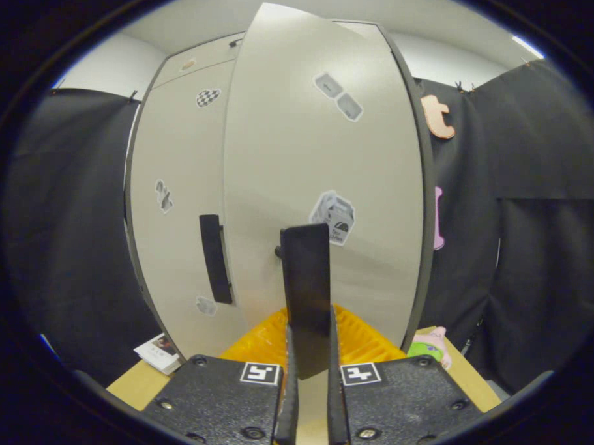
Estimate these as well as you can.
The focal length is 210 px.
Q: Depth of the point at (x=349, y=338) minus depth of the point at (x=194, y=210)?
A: -65mm
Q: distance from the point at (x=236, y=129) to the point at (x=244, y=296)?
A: 147mm
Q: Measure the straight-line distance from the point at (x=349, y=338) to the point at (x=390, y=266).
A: 80mm
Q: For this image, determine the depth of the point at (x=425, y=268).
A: 147mm
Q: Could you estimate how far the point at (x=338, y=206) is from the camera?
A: 145mm
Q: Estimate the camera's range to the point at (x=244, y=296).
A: 158mm
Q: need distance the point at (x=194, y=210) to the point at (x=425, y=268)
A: 190mm
